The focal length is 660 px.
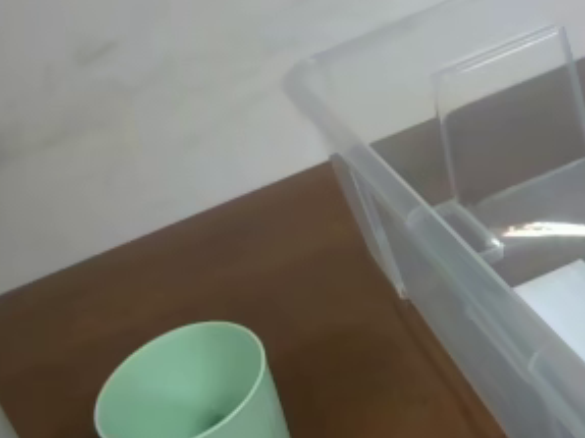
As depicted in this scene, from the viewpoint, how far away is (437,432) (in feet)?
1.023

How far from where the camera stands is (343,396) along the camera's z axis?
13.96 inches

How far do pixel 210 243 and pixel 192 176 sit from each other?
80 millimetres

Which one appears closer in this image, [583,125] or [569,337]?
[569,337]

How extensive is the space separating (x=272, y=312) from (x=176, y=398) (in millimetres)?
142

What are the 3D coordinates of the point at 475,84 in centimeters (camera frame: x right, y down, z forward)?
(11.8, -8.7, 44.2)

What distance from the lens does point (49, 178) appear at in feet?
1.940

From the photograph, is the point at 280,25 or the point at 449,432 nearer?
the point at 449,432

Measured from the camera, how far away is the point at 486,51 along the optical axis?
0.435m

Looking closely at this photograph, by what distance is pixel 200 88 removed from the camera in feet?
1.929

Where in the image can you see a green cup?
(200,430)

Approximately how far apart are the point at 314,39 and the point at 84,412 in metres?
0.366

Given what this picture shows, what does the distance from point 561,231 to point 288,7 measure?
302 millimetres

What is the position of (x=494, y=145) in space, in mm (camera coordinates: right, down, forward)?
(136, -49, 459)

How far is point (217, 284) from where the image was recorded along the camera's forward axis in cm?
50.3

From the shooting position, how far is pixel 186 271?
0.540 metres

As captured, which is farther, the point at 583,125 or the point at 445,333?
the point at 583,125

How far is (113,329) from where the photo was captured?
1.630 feet
